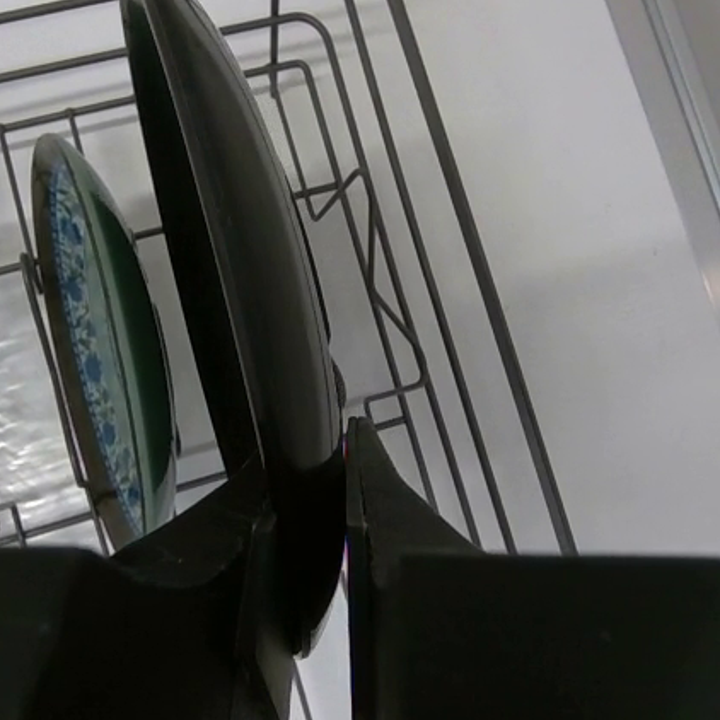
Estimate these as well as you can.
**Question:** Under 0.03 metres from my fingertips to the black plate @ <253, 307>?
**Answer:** nope

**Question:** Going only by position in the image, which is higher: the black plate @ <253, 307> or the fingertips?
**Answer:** the black plate @ <253, 307>

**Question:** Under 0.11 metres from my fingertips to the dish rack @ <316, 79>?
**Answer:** nope

